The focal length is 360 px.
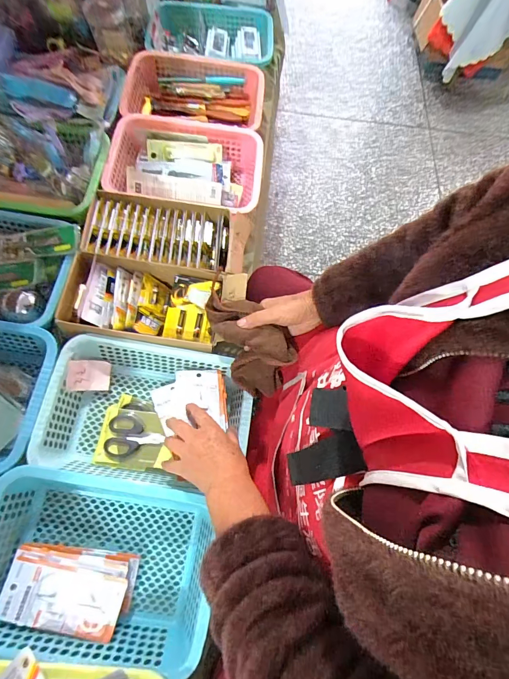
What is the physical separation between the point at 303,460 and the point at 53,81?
86.8 cm

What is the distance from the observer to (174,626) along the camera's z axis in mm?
502

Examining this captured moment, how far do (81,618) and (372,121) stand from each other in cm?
185.9

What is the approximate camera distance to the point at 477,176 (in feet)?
4.83

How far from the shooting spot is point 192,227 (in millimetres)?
688

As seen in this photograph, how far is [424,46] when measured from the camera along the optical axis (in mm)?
1595

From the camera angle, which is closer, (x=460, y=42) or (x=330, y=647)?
(x=330, y=647)

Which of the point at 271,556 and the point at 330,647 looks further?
the point at 271,556

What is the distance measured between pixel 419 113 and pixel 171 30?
118.5 centimetres

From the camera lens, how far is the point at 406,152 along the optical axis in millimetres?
1487

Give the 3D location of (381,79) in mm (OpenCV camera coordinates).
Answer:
(600, -1231, 1685)

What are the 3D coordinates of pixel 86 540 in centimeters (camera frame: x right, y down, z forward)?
(-24.9, 29.8, 52.7)

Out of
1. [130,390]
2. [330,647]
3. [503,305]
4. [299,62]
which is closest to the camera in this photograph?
[503,305]

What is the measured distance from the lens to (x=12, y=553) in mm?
493

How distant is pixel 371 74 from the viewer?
5.501 ft

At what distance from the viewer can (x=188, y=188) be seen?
71.5 cm

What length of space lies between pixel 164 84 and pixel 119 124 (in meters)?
0.19

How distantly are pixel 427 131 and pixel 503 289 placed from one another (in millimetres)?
1734

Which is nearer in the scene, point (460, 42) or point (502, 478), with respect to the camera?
point (502, 478)

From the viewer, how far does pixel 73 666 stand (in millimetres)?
429

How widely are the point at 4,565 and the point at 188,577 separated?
25.0 centimetres

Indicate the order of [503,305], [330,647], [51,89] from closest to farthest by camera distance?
[503,305], [330,647], [51,89]

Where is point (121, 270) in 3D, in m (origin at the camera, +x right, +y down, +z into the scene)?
(-0.240, -0.124, 0.640)
